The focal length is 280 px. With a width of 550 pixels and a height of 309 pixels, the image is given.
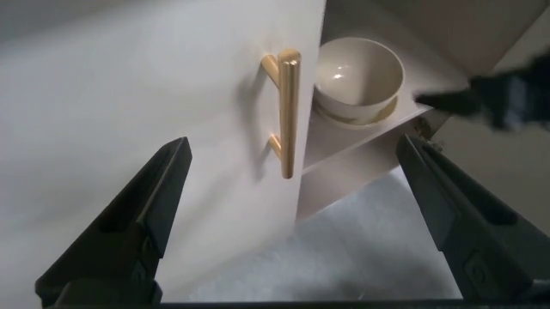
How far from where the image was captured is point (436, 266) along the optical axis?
72.9 cm

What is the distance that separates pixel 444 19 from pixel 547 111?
32.1 centimetres

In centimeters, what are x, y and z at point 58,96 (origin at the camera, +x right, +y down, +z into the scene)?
(-9.6, -2.7, 12.5)

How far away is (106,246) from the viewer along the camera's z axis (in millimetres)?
74

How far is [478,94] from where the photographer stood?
0.268 meters

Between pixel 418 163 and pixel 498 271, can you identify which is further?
pixel 418 163

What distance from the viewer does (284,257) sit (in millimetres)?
708

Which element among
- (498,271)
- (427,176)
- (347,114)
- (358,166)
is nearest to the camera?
(498,271)

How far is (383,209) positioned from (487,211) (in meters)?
0.736

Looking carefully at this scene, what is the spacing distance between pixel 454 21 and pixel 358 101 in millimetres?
204

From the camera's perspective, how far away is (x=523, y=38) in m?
0.399

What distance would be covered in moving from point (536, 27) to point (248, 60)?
446mm

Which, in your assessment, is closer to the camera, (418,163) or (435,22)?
(418,163)

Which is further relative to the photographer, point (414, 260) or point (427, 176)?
point (414, 260)

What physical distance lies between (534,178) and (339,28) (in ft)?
1.449

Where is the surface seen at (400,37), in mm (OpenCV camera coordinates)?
(246, -234, 545)

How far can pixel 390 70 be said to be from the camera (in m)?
0.458

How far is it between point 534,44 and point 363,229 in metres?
0.515

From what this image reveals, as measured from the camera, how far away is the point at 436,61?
0.524 meters

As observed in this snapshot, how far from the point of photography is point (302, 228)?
28.95 inches

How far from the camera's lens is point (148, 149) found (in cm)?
18.4

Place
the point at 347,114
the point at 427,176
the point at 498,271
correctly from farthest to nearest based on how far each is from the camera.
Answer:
the point at 347,114
the point at 427,176
the point at 498,271

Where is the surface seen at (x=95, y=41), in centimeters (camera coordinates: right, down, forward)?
(-7.4, -4.8, 11.6)
